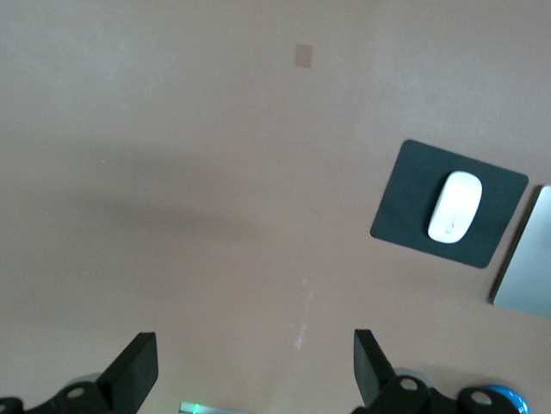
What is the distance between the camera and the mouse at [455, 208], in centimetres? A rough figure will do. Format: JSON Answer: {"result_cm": 50}
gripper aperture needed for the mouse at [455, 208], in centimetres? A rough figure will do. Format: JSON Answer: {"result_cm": 6}
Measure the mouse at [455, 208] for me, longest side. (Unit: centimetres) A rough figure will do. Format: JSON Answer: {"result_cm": 11}
